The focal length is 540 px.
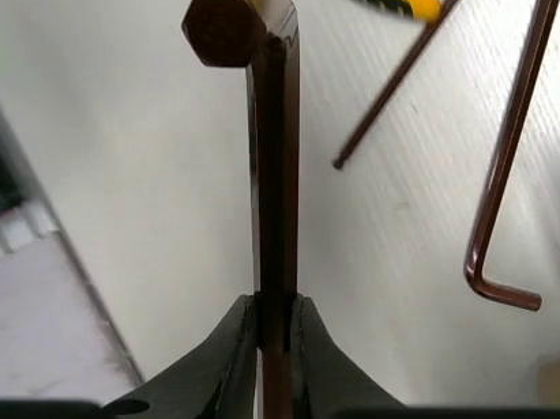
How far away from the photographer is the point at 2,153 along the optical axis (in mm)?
342

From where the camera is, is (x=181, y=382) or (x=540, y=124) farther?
(x=540, y=124)

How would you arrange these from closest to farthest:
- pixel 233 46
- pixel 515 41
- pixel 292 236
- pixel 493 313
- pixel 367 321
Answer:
1. pixel 233 46
2. pixel 292 236
3. pixel 515 41
4. pixel 493 313
5. pixel 367 321

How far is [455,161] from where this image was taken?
0.862 ft

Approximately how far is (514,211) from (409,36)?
99mm

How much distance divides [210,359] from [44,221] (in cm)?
28.7

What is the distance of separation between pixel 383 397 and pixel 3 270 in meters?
0.35

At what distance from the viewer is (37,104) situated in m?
0.33

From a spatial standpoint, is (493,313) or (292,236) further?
(493,313)

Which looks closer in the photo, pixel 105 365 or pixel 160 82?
pixel 160 82

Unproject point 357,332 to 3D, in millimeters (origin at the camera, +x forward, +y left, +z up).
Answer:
(299, -44, -70)

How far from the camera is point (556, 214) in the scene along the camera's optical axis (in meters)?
0.25

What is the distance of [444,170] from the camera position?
10.44 inches

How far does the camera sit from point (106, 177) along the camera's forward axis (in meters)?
0.33

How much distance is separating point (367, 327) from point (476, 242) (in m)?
0.08

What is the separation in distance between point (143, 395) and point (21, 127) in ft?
0.99

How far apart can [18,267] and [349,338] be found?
0.23m

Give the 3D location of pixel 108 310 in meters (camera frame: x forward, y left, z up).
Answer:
(0.349, 0.112, -0.067)

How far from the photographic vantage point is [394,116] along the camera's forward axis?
267 millimetres

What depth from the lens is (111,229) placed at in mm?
334

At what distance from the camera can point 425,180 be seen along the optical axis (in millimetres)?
269

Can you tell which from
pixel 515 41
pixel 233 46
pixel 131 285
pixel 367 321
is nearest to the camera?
pixel 233 46

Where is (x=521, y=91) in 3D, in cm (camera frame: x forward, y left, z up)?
(24.4, -11.1, 5.4)
